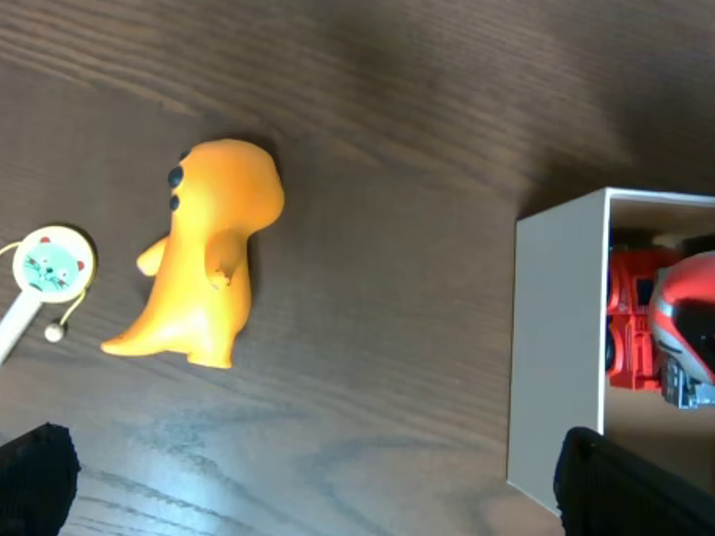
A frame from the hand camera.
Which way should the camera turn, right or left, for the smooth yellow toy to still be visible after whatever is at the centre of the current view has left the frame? left
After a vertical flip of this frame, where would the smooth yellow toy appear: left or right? left
